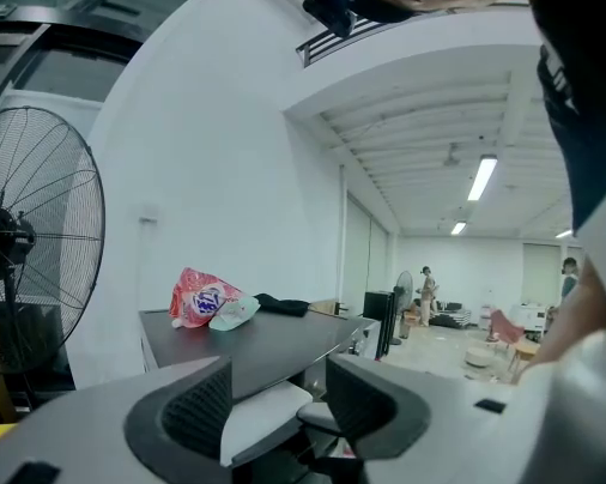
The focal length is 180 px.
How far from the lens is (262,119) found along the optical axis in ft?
4.235

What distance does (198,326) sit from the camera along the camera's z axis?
39.6 cm

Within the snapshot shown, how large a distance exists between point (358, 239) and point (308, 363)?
3.050 metres

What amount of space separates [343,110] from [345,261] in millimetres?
1937

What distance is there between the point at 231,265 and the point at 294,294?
665 millimetres

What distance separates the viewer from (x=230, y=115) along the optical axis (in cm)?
105.2

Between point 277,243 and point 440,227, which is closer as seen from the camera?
point 277,243

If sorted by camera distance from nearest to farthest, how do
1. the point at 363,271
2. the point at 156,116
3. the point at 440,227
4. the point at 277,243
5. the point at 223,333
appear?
the point at 223,333 < the point at 156,116 < the point at 277,243 < the point at 363,271 < the point at 440,227

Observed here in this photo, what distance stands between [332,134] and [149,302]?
7.707 ft

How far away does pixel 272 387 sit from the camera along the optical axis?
218 millimetres

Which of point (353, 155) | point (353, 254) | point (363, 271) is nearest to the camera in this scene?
point (353, 155)

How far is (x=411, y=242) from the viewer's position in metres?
4.701

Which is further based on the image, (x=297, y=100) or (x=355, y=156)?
(x=355, y=156)

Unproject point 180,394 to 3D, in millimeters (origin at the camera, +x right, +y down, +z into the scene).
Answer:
(-50, 64, 49)

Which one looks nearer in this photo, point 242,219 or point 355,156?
point 242,219

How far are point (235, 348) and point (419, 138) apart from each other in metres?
2.669

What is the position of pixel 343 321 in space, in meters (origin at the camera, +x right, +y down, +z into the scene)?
(0.147, 0.276, 0.595)

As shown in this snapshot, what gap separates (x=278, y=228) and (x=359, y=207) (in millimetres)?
2354

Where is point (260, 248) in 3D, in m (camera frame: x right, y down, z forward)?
(-0.293, 0.043, 1.225)

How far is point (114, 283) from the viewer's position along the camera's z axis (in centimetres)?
52.4

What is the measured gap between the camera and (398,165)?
254.6cm

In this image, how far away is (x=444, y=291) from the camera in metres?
4.056

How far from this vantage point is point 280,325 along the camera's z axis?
0.507 metres
